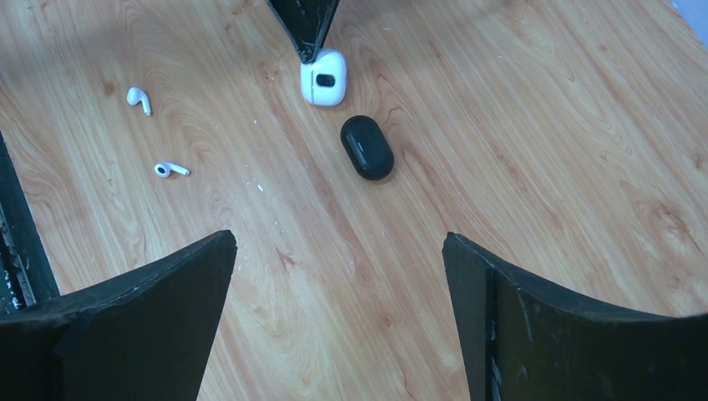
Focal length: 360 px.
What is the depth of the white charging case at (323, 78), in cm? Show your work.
Physical span: about 5.2 cm
Endpoints: (323, 49), (323, 105)
Span in pixels = 105 - 49 = 56 px
Depth = focal length * physical span / span in pixels = 360 * 5.2 / 56 = 33.4 cm
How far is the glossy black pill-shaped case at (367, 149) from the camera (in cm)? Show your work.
Physical span: about 6.5 cm
Endpoints: (351, 118), (383, 177)
Span in pixels = sqrt((383 - 351)^2 + (177 - 118)^2) = 67 px
Depth = focal length * physical span / span in pixels = 360 * 6.5 / 67 = 34.9 cm
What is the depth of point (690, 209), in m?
0.351
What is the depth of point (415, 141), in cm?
36.5
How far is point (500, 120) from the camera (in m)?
0.369
